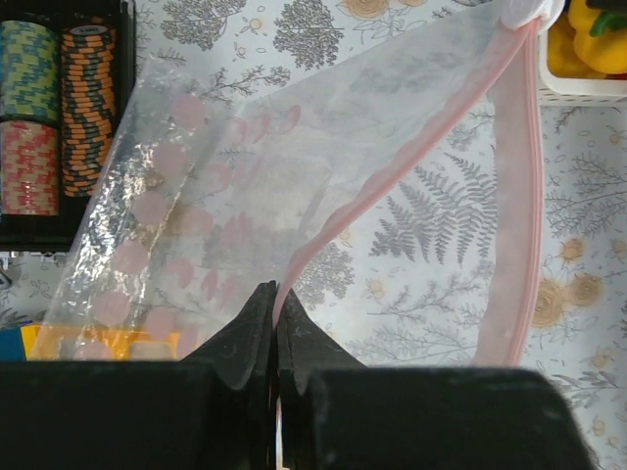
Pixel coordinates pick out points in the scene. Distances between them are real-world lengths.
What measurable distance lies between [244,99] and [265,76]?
0.03 metres

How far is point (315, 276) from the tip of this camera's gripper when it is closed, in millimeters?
220

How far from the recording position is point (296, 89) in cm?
36.1

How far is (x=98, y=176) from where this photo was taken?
0.30 meters

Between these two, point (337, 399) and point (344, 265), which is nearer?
point (337, 399)

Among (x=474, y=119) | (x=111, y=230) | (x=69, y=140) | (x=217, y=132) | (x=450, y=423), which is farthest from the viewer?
(x=474, y=119)

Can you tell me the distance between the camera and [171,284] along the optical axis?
352mm

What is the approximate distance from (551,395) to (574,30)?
37.4cm

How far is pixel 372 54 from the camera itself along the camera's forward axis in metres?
0.37

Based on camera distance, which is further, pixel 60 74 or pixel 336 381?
pixel 60 74

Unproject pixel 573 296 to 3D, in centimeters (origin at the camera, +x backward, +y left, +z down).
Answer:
(-39.8, -23.5, 5.6)

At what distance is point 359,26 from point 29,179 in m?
0.29

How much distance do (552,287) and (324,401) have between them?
42.1 cm

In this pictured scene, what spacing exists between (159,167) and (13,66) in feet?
0.41

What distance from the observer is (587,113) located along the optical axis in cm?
39.4

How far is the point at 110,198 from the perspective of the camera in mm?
317

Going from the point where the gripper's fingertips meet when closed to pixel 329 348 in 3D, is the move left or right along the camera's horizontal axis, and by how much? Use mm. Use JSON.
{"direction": "right", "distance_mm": 17}

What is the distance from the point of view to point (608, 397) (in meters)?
0.41

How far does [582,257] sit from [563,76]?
0.16m

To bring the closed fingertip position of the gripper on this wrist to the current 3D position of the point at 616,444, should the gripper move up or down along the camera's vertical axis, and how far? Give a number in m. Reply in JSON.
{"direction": "down", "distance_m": 0.174}

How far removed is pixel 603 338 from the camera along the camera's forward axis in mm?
403

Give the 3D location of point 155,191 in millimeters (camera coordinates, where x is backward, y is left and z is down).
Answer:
(-343, 133, -36)

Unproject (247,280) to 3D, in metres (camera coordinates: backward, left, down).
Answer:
(-0.356, 0.057, 0.039)

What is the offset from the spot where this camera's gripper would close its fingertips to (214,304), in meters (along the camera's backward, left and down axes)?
(-0.210, 0.073, 0.039)

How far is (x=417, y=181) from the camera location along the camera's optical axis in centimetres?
37.6

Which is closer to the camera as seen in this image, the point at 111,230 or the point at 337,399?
the point at 337,399

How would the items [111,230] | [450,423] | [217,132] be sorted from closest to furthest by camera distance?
[450,423], [111,230], [217,132]
